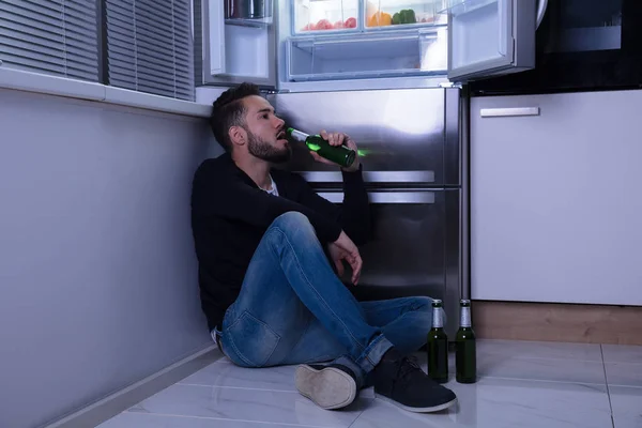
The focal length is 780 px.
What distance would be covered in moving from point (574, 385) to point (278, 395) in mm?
730

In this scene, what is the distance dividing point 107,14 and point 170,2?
72 cm

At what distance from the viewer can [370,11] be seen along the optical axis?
2.84 meters

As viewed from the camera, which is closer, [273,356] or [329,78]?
[273,356]

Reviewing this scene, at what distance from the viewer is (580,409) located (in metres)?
1.72

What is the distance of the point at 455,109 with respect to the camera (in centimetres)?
233

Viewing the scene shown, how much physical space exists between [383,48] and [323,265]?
3.91ft

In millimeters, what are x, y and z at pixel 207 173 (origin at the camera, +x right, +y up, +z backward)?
(-306, 108, -2080)

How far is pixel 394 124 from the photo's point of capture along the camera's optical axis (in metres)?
2.38

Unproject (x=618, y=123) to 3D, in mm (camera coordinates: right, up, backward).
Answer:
(906, 275, -2357)

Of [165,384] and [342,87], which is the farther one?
[342,87]

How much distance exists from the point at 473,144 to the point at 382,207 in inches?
14.3

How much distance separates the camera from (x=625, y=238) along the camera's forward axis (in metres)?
2.37

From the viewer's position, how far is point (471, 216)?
247 centimetres

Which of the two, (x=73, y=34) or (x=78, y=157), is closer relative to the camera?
(x=78, y=157)

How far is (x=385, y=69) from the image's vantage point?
9.20ft

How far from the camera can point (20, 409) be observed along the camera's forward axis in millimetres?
1425

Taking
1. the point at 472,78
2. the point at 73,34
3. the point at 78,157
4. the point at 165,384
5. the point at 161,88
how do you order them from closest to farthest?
1. the point at 78,157
2. the point at 165,384
3. the point at 472,78
4. the point at 73,34
5. the point at 161,88

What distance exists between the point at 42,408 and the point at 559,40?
1.81 m

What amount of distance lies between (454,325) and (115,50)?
89.0 inches

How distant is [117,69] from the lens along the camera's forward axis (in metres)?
3.77

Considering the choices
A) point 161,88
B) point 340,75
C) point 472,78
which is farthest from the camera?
point 161,88

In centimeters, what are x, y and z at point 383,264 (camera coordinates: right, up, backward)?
(19, -16, -240)
